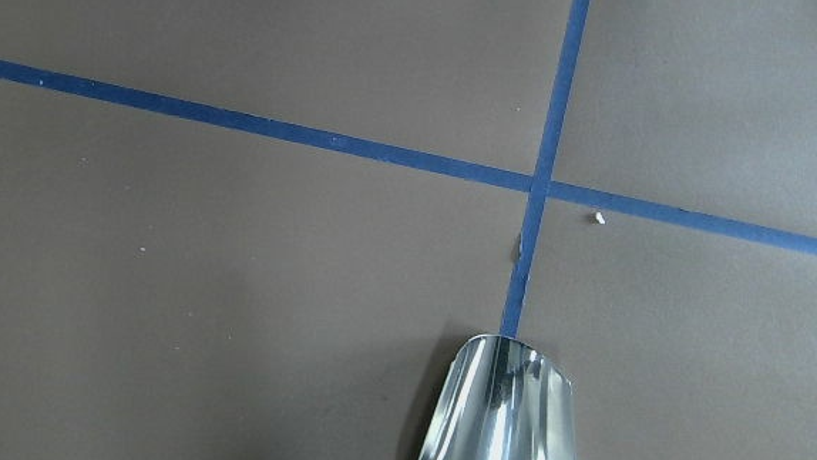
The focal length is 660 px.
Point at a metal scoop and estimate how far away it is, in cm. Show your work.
Location: (498, 440)
Opposite edges: (433, 416), (571, 416)
Size in pixels = 571 - 433 = 138 px
Physical size ≈ 8.0 cm
Distance from the camera = focal length × physical size / size in pixels = 660 × 8.0 / 138 = 38.3 cm
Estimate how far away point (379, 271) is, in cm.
37.7
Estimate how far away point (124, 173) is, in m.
0.37
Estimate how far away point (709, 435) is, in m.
0.39
